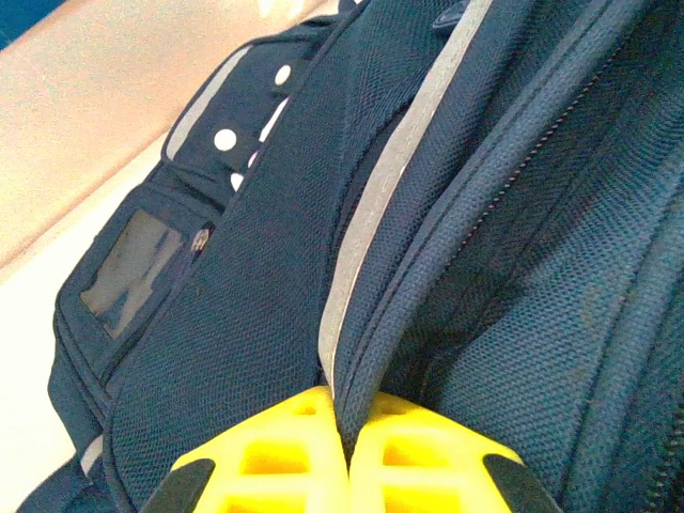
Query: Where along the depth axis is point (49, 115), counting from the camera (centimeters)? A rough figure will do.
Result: Looks like 37 centimeters.
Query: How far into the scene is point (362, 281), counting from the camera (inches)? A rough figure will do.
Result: Maybe 3 inches.
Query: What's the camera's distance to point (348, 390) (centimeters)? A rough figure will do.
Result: Close to 7 centimeters.
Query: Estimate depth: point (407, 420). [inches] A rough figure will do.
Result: About 3 inches.
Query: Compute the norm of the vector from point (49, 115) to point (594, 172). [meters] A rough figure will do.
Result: Estimated: 0.44 meters.
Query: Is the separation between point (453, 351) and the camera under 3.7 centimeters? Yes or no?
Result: no
